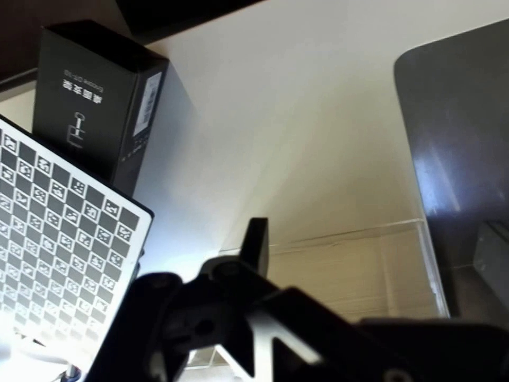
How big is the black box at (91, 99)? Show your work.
Actual span ≈ 12.9 cm
Edges: (75, 160), (110, 30)
Span in pixels = √((110 − 75)² + (160 − 30)²) = 135 px
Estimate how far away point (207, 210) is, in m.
0.48
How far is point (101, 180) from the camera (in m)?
0.37
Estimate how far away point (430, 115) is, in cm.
38.7
